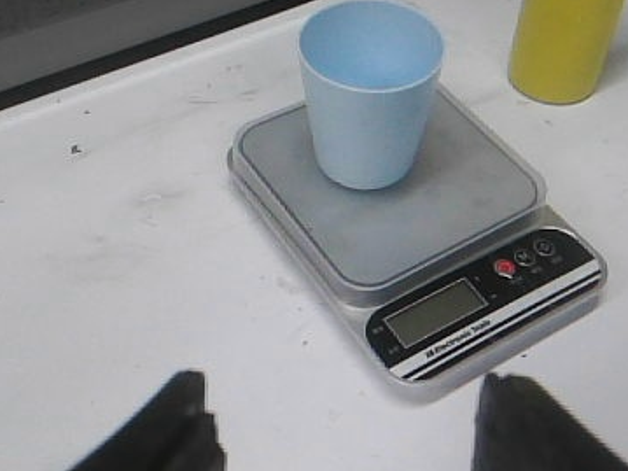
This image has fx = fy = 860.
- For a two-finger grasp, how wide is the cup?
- A grasp on the cup requires a jaw opening of about 2.5 inches.
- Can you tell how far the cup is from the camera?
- From the lens, the cup is about 18.3 inches away.
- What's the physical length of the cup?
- The physical length of the cup comes to roughly 4.0 inches.
